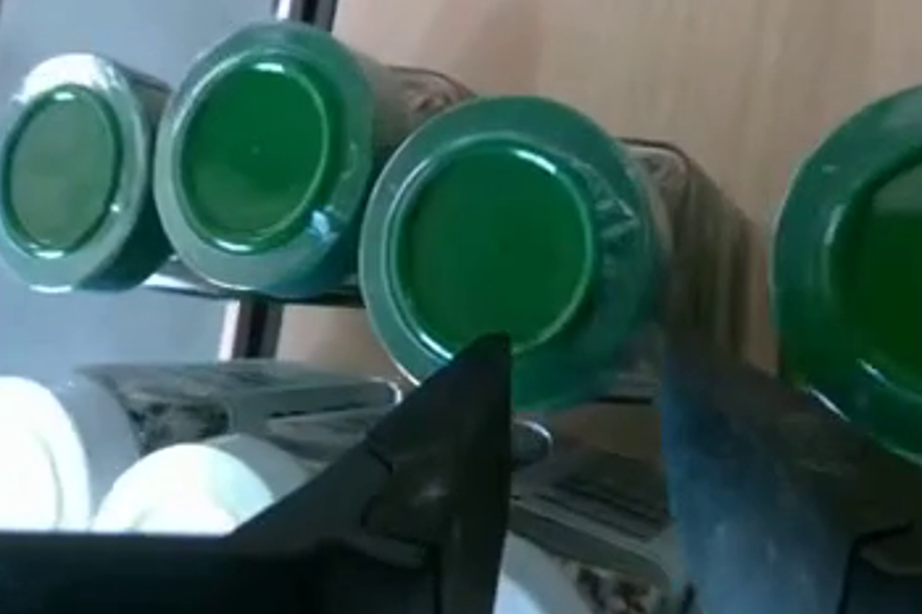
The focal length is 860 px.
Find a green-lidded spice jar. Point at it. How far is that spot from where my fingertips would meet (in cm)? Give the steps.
Where the fingertips would meet: at (577, 366), depth ≈ 11.0 cm
Green-lidded spice jar: at (291, 114), depth ≈ 13.4 cm
Ahead = object depth − fingertip depth = 13.4 − 11.0 = 2.4 cm
Right of the fingertips ≈ -4.3 cm
Down from the fingertips ≈ -3.5 cm
Total distance = √(ahead² + right² + down²) = √(2.4² + (-4.3)² + (-3.5)²) = 6.0 cm
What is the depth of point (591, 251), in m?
0.112
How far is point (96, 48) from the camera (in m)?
1.531
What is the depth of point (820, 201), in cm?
9.8
